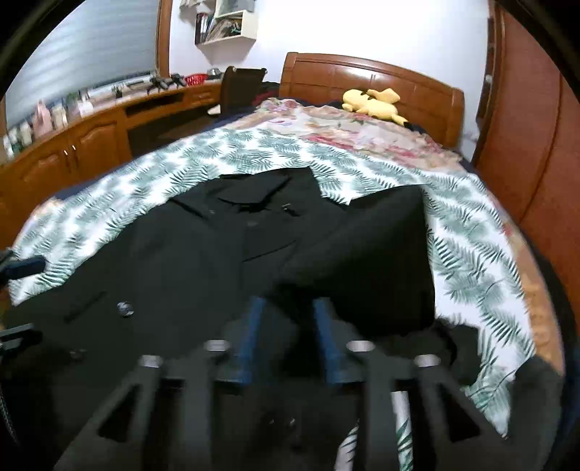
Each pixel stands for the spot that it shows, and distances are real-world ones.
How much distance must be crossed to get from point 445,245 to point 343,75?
161.9cm

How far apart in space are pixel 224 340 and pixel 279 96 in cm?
195.3

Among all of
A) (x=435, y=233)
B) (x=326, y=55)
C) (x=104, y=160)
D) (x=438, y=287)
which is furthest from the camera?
(x=326, y=55)

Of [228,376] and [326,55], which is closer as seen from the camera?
[228,376]

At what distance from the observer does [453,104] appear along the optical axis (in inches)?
42.48

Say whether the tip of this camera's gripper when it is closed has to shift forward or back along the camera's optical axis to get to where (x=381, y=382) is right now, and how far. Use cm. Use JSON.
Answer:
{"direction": "back", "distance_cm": 7.1}

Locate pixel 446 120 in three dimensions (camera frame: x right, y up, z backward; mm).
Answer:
(1215, 926, -1176)

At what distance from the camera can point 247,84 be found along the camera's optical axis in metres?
1.182

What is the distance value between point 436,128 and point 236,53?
1.799 metres

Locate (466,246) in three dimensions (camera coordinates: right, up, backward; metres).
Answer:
(0.363, -0.005, -0.342)

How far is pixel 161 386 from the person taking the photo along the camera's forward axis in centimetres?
5.5

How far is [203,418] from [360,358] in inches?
2.22

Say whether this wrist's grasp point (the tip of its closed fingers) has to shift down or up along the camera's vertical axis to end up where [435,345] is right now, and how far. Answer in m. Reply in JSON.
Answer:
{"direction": "down", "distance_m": 0.080}

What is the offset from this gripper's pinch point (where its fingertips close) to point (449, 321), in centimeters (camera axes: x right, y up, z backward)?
(21.2, -6.4, -9.1)

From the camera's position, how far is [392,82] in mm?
1208

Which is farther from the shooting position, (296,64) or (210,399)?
(296,64)

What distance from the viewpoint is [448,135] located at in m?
1.229

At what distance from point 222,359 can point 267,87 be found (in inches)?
78.85

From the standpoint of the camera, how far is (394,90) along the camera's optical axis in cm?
123.7

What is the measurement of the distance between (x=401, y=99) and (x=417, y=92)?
150mm

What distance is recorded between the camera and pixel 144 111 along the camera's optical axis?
103.6cm

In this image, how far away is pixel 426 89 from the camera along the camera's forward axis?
1.125 m

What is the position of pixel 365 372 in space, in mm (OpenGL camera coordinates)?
(28, -44, -64)

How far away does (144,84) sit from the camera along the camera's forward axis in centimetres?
122.3

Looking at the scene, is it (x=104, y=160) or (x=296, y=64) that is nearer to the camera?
(x=104, y=160)

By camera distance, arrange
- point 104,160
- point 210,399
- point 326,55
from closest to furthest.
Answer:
1. point 210,399
2. point 104,160
3. point 326,55

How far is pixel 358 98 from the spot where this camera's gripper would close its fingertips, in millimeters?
1664
